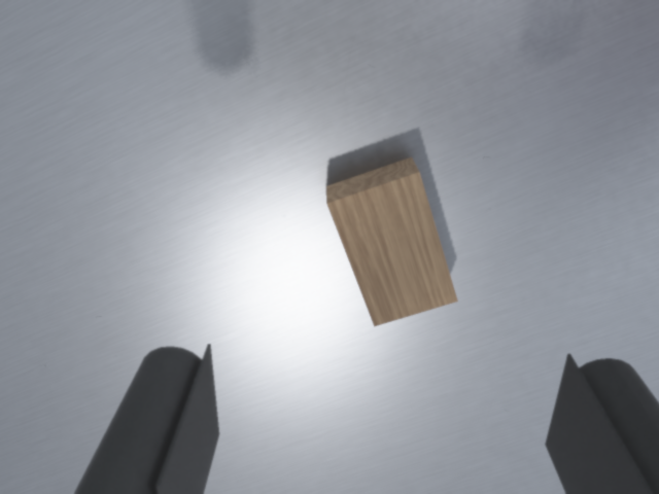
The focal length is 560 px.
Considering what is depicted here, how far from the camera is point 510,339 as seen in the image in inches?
8.63

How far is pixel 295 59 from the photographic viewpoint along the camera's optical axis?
171 millimetres

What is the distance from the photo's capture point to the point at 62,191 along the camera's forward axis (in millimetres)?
188

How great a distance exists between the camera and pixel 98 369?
22.2 centimetres

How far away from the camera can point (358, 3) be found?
164mm

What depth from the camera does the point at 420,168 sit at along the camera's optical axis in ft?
0.615

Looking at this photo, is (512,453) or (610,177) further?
(512,453)

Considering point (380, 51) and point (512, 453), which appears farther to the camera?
point (512, 453)

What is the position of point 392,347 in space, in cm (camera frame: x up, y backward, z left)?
(-3.9, -22.0, -2.5)

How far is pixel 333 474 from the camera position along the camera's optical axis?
0.251 m

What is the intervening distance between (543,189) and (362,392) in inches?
4.17

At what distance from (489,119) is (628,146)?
48 mm

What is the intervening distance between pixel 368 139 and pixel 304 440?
134mm

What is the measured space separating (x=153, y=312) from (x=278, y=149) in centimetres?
8.0

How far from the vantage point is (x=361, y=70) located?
0.567ft

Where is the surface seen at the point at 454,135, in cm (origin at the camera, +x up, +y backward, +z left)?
(3.6, -18.3, -4.1)
